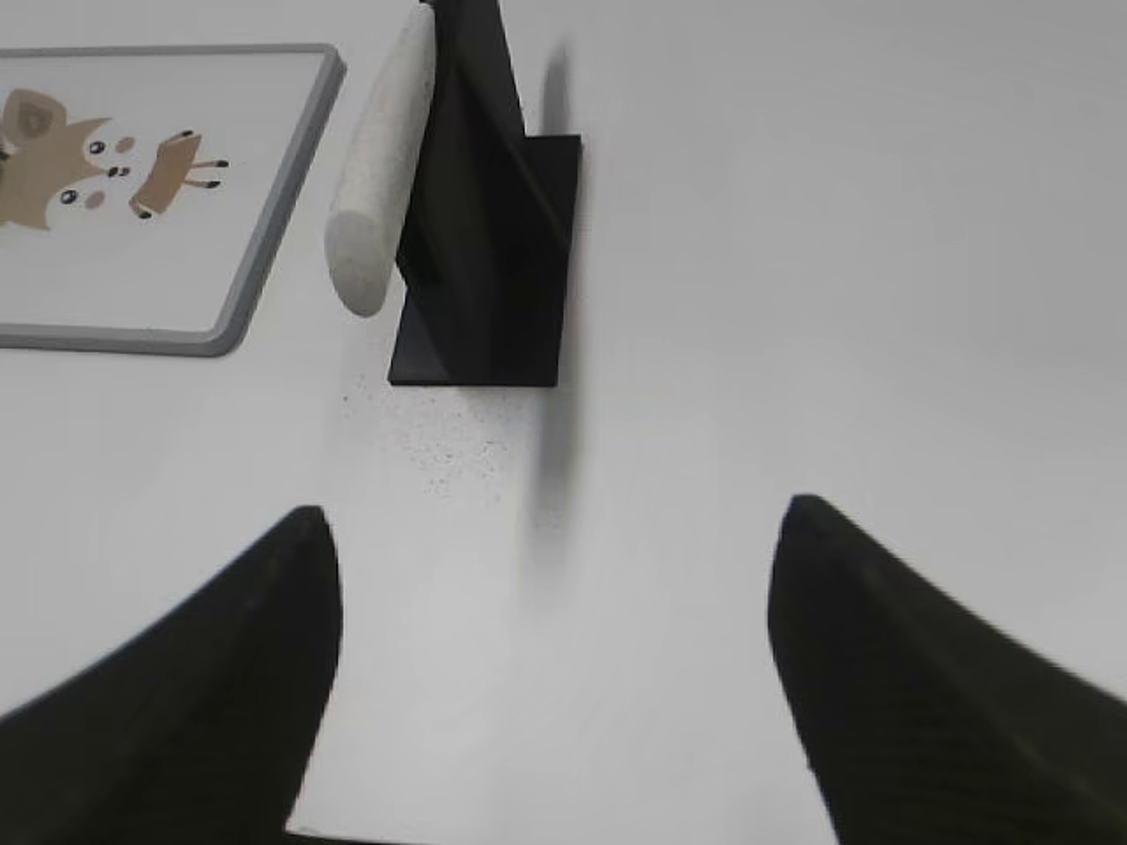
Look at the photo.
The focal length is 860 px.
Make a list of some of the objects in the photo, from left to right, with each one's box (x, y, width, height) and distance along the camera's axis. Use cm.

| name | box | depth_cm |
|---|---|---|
| white tray | [0, 44, 343, 312] | 47.5 |
| white foam roll | [326, 4, 111, 313] | 24.8 |
| black metal stand | [389, 0, 192, 387] | 37.2 |

